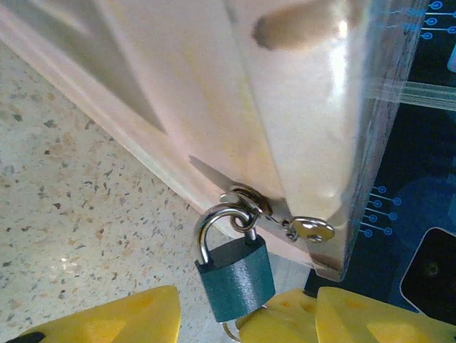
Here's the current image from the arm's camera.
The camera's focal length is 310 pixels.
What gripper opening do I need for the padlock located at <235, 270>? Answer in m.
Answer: 0.025 m wide.
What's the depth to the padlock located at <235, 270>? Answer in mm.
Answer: About 103 mm.
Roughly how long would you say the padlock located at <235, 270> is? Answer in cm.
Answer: Somewhere around 3.9 cm.
